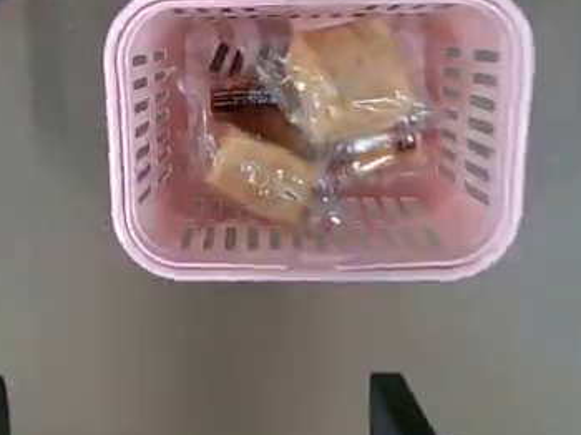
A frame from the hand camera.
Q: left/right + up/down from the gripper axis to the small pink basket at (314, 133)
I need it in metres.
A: 0.067 m right and 0.035 m up
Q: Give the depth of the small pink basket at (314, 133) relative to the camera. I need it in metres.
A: ~0.450 m
